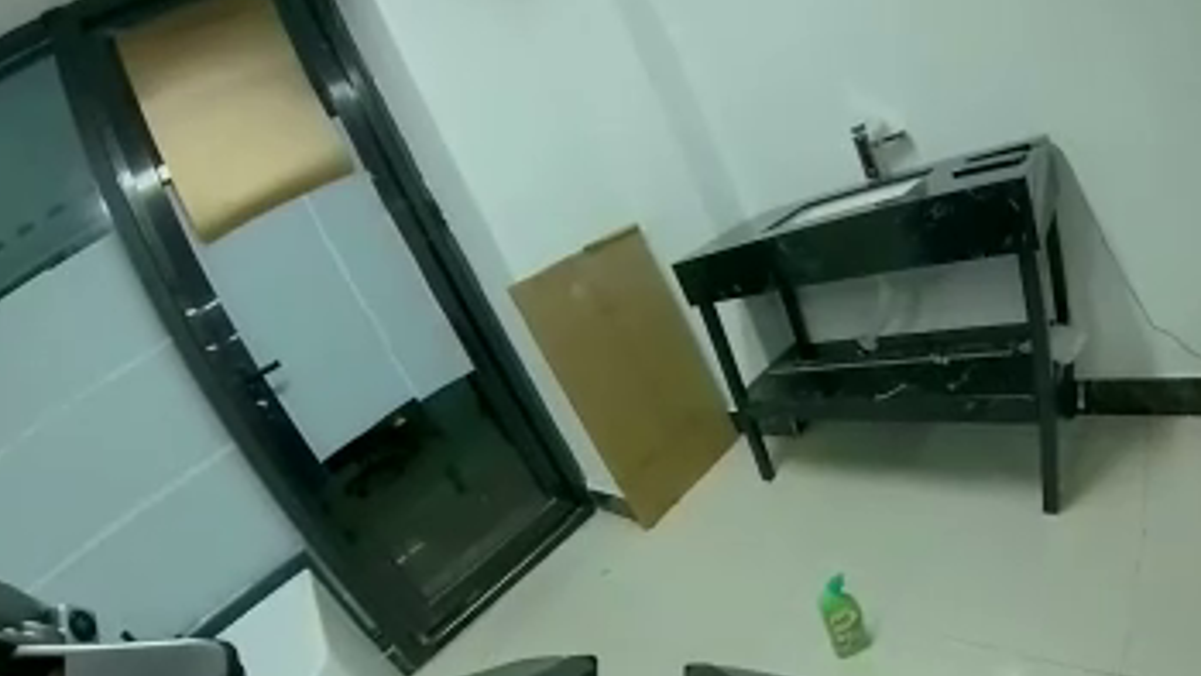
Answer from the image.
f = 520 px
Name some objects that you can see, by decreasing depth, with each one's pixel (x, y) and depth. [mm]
- brown cardboard sheet: [609, 324], 1784 mm
- green spray bottle: [842, 615], 1025 mm
- black metal table: [1000, 200], 837 mm

